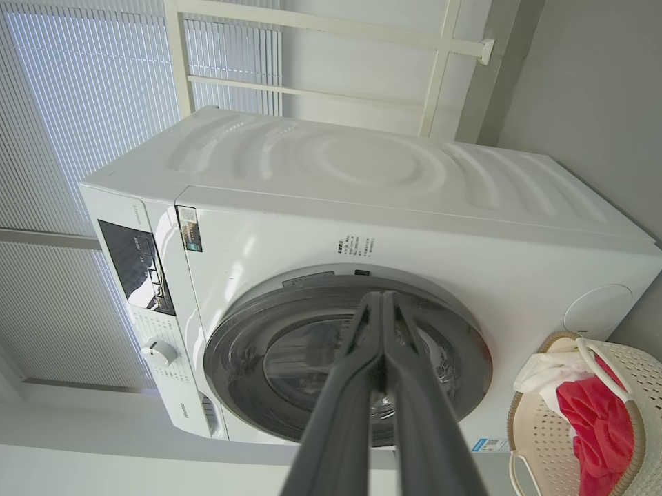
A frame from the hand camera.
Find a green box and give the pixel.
I can't see the green box here.

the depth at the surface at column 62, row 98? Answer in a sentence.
The camera is 1.29m from the surface at column 62, row 98.

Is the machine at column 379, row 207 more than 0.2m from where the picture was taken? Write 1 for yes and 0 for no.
1

